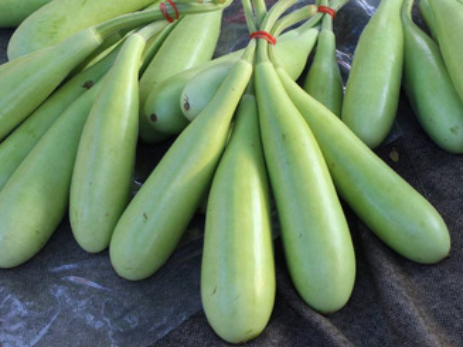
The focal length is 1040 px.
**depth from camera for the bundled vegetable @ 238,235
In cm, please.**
~96 centimeters

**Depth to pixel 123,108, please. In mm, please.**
~1066 millimeters

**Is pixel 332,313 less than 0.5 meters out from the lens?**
no

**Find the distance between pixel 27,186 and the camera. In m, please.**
~1.06 meters

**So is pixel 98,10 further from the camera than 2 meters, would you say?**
no

